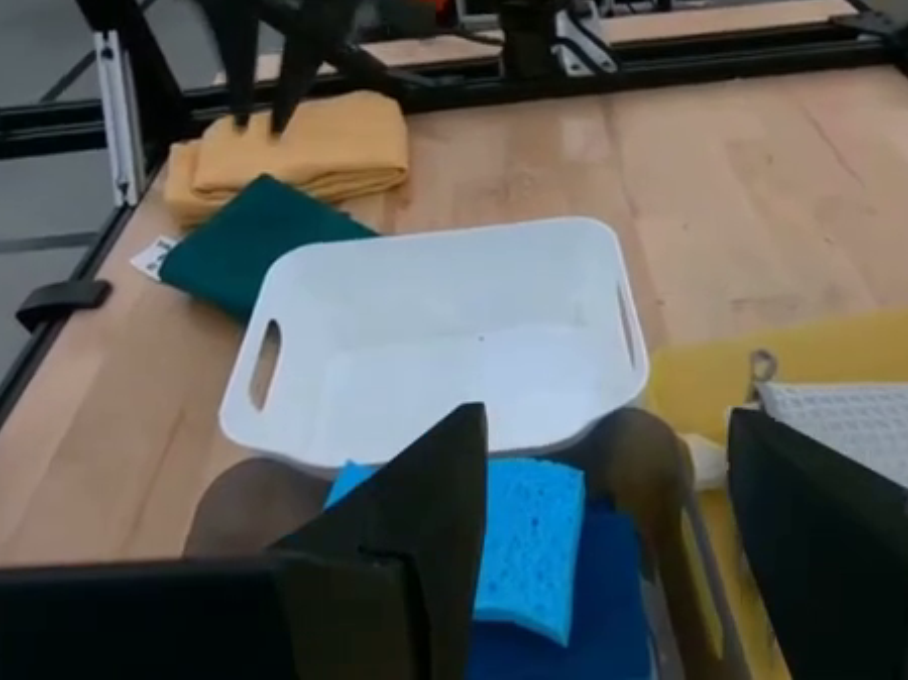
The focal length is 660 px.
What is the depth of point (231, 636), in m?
0.04
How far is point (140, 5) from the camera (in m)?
0.58
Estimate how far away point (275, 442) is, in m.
0.31
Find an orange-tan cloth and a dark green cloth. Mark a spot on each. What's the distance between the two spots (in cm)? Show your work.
Orange-tan cloth: at (339, 152), depth ≈ 54.9 cm
Dark green cloth: at (273, 218), depth ≈ 48.8 cm
Difference across the image ≈ 7.2 cm
Depth difference = 54.9 − 48.8 = 6.1 cm
Total distance = √(difference across the image² + depth difference²) = √(7.2² + 6.1²) = 9.4 cm
